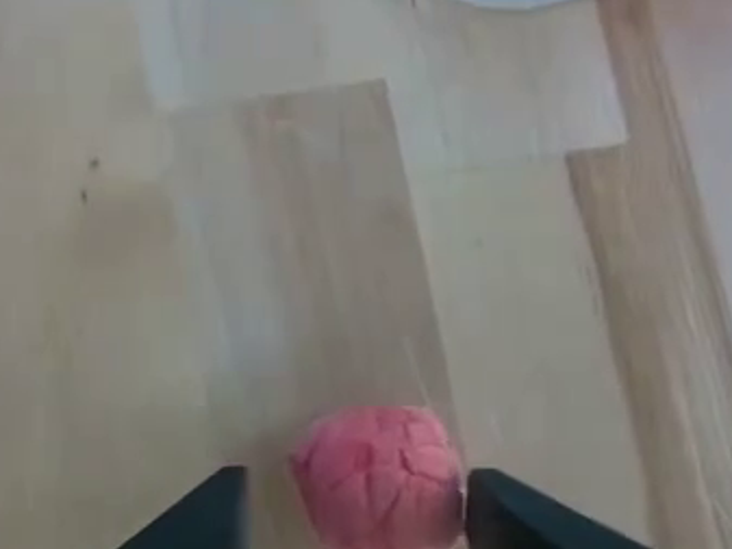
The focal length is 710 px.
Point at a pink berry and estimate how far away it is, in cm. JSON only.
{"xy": [376, 489], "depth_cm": 11.3}
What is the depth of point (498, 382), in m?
0.130
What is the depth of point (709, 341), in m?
0.133
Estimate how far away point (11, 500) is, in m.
0.124
